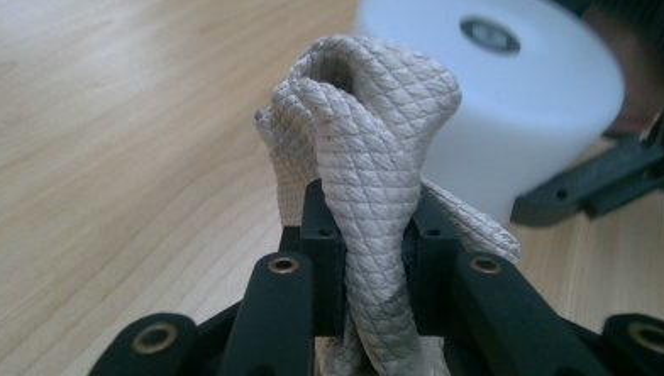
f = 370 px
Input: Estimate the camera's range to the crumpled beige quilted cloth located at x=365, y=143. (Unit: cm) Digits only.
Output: 8
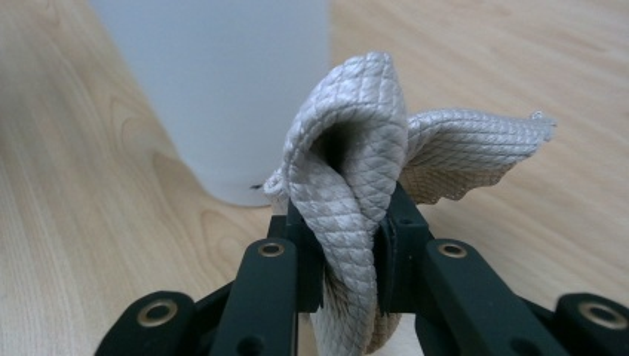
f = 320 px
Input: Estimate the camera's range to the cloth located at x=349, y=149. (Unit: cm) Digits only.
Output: 8
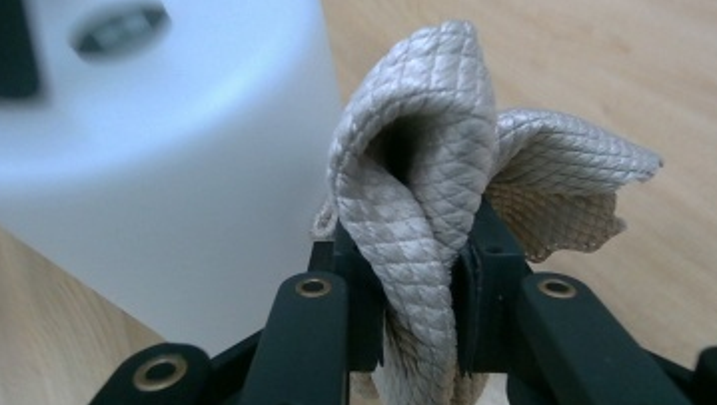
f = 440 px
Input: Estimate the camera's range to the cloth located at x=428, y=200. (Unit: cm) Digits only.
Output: 8
